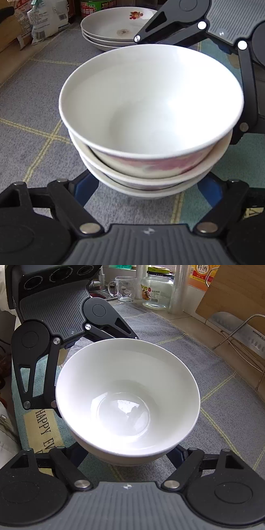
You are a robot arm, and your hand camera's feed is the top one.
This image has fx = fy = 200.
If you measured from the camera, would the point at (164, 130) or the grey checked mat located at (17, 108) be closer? the point at (164, 130)
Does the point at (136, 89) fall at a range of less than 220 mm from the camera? yes
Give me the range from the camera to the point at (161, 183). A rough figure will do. 9 cm
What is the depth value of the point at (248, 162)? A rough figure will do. 20 cm
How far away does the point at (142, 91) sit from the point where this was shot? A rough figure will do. 15 cm
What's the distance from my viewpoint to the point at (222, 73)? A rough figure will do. 12 cm
